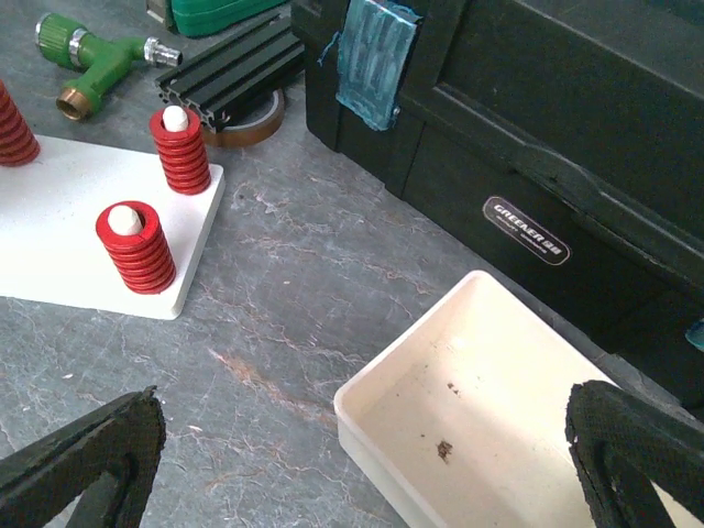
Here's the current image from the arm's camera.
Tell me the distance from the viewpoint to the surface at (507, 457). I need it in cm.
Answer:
24 cm.
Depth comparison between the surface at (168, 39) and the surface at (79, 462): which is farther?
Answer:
The surface at (168, 39).
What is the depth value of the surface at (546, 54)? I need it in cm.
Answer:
20 cm.
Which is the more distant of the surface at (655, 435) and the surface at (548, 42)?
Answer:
The surface at (548, 42).
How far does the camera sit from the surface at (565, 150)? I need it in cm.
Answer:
22 cm.
